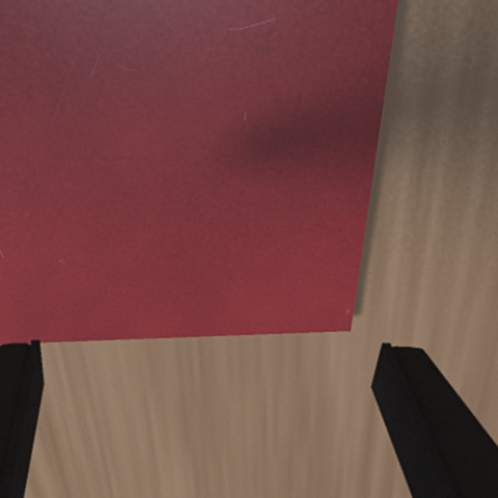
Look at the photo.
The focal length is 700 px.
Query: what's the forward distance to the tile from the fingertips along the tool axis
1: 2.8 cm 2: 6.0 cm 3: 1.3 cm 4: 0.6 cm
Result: 2
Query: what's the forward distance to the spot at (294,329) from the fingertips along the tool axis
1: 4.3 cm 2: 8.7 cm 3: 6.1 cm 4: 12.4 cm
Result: 3
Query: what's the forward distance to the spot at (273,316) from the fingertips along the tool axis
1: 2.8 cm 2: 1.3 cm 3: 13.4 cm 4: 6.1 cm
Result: 4
